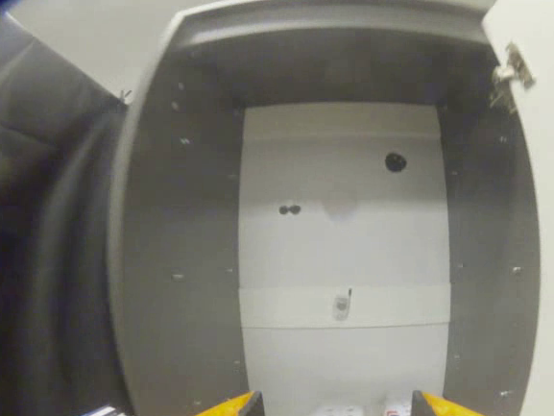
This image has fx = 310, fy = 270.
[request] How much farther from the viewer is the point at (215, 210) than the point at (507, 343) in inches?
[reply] roughly 8.2 in
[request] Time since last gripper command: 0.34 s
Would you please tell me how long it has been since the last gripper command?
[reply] It has been 0.34 s since the last gripper command.
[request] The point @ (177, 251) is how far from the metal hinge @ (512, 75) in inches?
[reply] roughly 14.9 in
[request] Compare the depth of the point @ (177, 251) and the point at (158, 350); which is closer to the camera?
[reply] the point at (158, 350)
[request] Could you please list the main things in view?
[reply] Cabinet, metal hinge, dark fabric, orange gripper tips
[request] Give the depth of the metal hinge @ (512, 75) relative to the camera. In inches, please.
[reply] roughly 8.2 in
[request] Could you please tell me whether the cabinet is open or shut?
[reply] The cabinet is open.
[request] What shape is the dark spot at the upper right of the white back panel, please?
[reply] It is roughly round.
